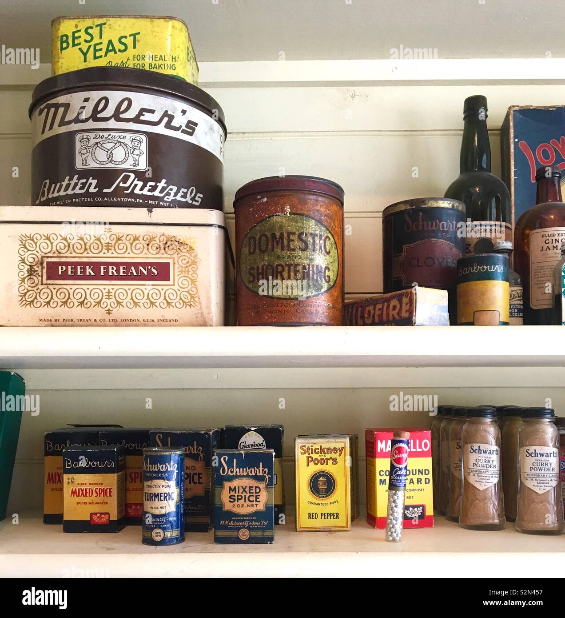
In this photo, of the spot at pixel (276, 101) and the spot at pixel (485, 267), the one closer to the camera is the spot at pixel (485, 267).
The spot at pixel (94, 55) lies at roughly 33.2in from the camera.
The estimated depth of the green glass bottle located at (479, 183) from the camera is 35.7in.
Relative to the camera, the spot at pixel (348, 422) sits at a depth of 38.2in.
